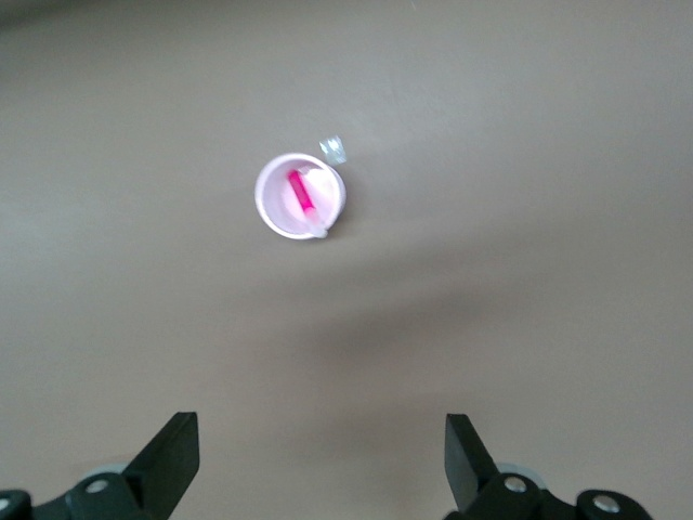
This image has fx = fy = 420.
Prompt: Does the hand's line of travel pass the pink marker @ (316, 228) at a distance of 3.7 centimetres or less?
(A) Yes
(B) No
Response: B

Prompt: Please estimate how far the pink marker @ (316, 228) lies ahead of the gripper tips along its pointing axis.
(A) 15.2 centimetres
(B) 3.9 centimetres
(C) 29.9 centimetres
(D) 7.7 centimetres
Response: C

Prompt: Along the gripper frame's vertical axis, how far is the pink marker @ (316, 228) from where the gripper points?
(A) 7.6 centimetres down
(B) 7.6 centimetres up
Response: B

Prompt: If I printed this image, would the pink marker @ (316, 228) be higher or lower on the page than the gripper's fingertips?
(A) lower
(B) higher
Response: B

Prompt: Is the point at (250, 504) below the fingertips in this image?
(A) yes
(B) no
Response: A

